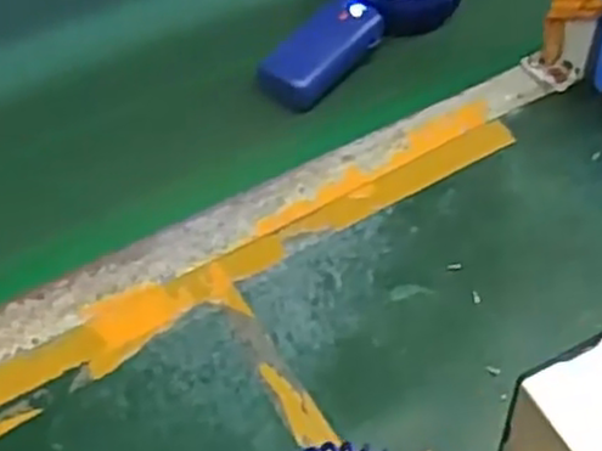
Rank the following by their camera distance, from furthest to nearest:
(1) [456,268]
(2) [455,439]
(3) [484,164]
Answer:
(3) [484,164] > (1) [456,268] > (2) [455,439]

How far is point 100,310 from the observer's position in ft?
1.516

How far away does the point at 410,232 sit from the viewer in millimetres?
486

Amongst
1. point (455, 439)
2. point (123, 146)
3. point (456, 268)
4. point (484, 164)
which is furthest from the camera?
point (123, 146)

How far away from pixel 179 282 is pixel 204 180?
0.123 m

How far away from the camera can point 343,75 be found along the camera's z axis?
0.569 m

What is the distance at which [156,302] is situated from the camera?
46.3cm

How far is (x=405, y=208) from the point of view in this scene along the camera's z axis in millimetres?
497

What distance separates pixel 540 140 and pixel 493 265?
9.9cm

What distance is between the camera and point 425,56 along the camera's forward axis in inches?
23.92

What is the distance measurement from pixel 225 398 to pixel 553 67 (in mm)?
312

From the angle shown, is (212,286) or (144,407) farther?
(212,286)

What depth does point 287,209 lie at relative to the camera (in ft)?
1.637

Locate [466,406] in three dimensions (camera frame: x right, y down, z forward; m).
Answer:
(0.082, 0.089, 0.415)

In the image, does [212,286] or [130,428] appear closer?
[130,428]

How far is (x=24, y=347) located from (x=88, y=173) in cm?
15.0

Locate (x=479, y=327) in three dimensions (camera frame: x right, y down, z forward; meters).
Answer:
(0.094, 0.054, 0.440)

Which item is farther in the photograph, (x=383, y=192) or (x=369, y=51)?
(x=369, y=51)

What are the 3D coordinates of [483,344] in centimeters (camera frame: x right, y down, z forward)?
(9.4, 6.2, 43.4)

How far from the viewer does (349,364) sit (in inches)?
17.15

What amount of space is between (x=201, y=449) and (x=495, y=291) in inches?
6.88

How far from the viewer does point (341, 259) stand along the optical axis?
0.475m

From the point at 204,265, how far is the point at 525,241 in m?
0.181
